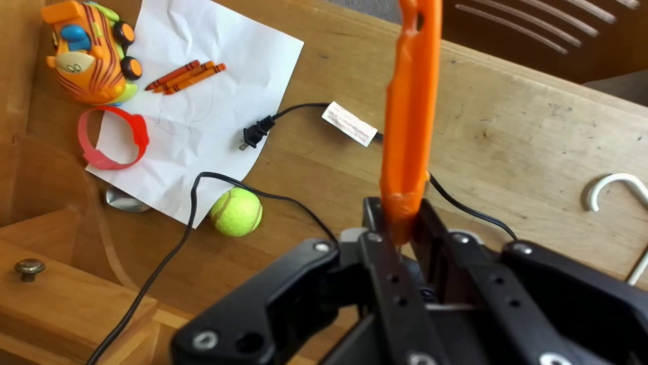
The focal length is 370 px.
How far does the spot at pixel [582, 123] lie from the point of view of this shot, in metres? approximately 0.438 metres
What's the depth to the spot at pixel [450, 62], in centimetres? approximately 44.3 centimetres
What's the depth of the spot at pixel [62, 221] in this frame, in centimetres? approximately 49.5 centimetres
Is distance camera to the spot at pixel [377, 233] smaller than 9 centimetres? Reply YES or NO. NO
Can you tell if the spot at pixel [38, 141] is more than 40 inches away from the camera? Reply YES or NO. NO
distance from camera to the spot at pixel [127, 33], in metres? approximately 0.465 metres
